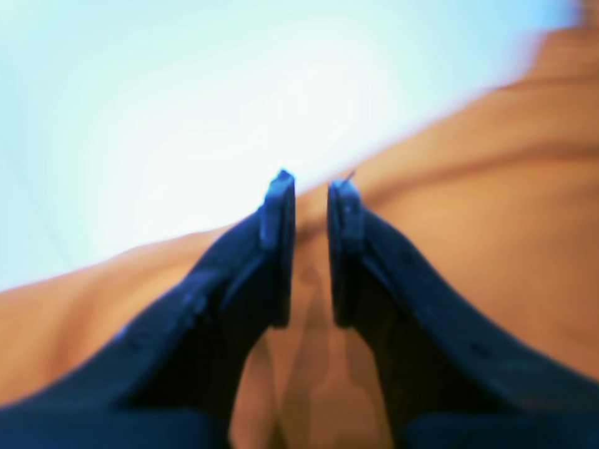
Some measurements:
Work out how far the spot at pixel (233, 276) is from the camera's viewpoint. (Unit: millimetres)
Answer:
Around 78 millimetres.
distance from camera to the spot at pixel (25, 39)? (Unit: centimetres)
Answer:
Roughly 19 centimetres from the viewpoint.
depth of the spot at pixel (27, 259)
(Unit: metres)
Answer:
I'd estimate 0.17 metres.
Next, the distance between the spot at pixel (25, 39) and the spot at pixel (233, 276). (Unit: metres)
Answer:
Best guess: 0.21 metres.
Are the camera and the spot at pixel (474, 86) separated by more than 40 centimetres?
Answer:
no
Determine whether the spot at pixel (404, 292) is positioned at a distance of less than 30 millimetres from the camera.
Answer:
no
